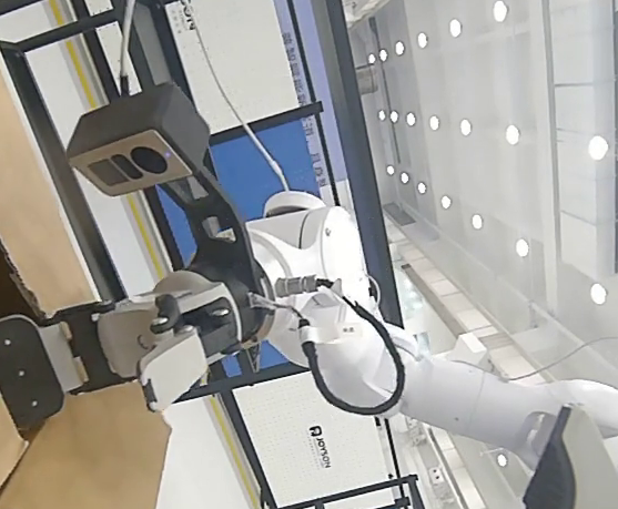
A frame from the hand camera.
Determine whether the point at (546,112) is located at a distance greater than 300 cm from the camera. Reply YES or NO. YES
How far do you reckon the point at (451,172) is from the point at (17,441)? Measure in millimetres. About 7410 mm apart.
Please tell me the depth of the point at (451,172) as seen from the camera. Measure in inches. I'd say 287.7 in.
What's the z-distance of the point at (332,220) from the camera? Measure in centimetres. Somewhere near 40.9 cm.
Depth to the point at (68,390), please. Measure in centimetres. It's roughly 29.4 cm from the lens.
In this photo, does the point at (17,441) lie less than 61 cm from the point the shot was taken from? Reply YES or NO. YES
